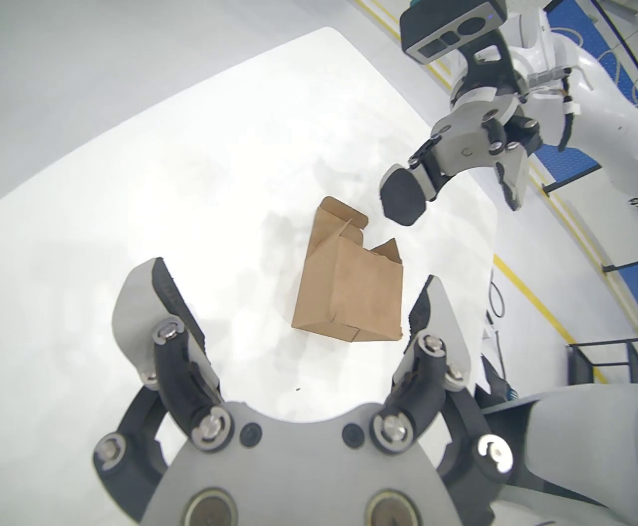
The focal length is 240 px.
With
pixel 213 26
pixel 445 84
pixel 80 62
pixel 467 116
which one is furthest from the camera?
pixel 445 84

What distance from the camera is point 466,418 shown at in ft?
0.233

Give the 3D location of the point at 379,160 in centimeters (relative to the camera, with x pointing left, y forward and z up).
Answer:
(-13.3, 42.0, 19.0)

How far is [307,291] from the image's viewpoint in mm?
251

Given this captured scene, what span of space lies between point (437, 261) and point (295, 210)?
0.276m

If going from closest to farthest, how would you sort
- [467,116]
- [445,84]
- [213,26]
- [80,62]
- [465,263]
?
[467,116] < [465,263] < [80,62] < [213,26] < [445,84]

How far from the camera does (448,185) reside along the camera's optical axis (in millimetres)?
505

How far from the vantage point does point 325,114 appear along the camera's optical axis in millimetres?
392

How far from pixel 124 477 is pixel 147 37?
5.281 feet

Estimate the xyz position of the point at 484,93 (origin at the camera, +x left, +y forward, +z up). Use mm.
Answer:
(-159, 198, 153)

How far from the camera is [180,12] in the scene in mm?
1126

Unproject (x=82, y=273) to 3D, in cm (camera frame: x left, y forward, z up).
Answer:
(18.6, 19.1, -0.6)

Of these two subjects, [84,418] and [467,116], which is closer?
[84,418]

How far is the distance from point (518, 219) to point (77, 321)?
275.8 centimetres

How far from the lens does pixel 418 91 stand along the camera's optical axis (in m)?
1.930

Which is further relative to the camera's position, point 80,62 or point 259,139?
point 80,62

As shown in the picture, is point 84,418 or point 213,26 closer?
point 84,418

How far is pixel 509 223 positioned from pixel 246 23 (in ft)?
7.728

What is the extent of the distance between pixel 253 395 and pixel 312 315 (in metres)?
0.095

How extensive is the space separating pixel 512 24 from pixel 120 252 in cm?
45.0

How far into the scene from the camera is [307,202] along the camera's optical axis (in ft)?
1.057

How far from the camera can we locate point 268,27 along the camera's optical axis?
4.476ft

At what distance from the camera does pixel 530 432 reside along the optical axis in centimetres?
40.8
